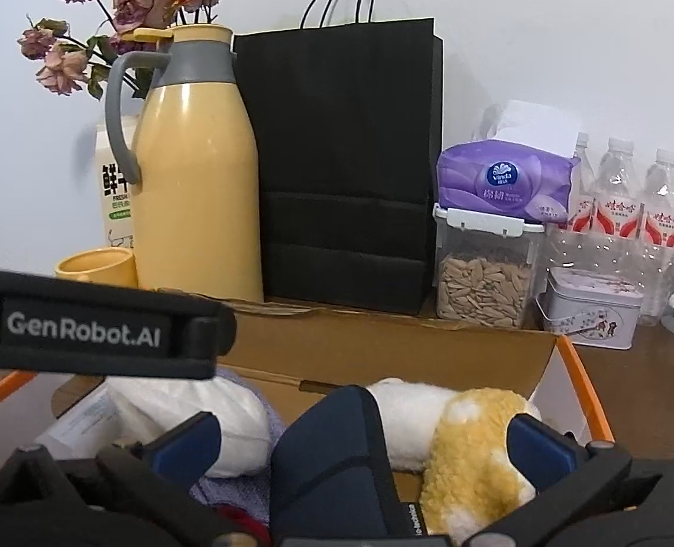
In terms of distance to the camera, which is greater: the point at (x=73, y=132) or the point at (x=499, y=138)?
Of the point at (x=73, y=132) and the point at (x=499, y=138), the more remote from the camera is the point at (x=73, y=132).
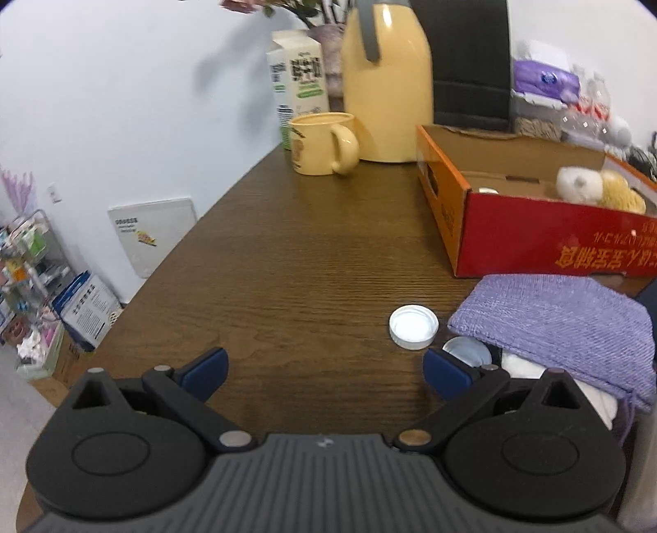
In terms of distance to the camera, which is greater: the point at (x=264, y=422) or the point at (x=264, y=190)?
Of the point at (x=264, y=422) and the point at (x=264, y=190), the more remote from the camera is the point at (x=264, y=190).
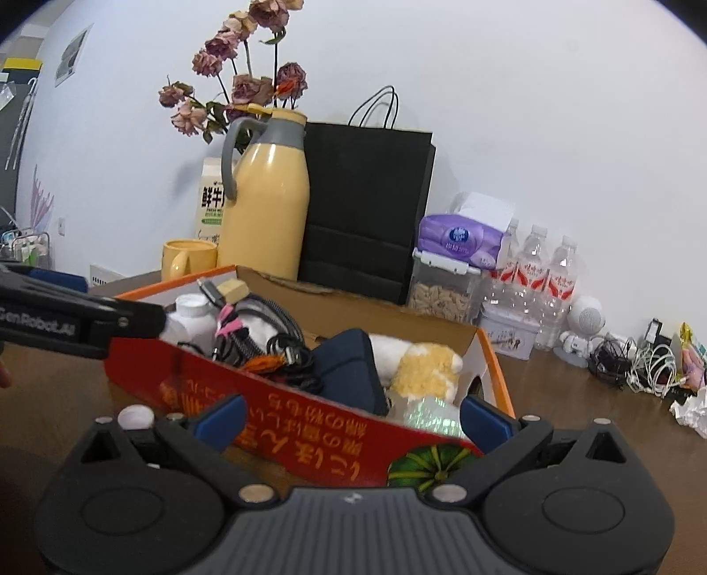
In terms of distance to the camera, which is greater: the point at (x=454, y=51) or the point at (x=573, y=458)?
Of the point at (x=454, y=51) and the point at (x=573, y=458), the more remote from the camera is the point at (x=454, y=51).
